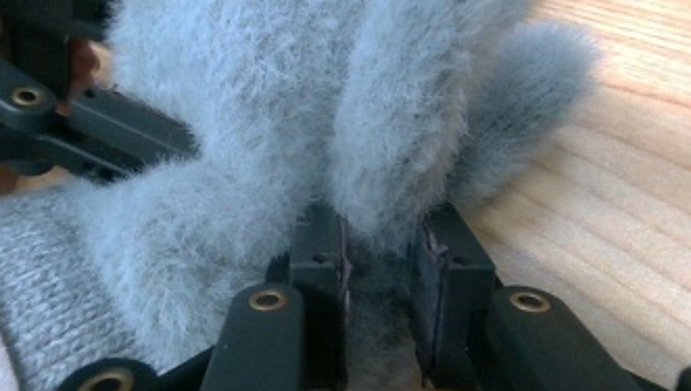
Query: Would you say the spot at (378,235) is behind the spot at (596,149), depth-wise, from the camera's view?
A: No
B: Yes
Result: A
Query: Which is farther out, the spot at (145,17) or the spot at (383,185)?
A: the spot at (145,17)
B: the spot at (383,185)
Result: A
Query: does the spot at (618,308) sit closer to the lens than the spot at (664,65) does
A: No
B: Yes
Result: B
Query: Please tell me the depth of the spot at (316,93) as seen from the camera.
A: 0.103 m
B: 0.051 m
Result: A
